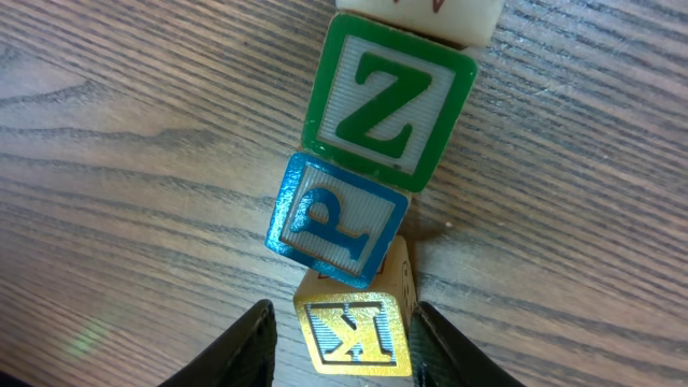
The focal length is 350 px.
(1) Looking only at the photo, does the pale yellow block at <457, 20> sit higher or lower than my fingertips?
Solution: higher
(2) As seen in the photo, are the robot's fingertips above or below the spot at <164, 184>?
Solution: below
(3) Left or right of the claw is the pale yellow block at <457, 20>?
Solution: right
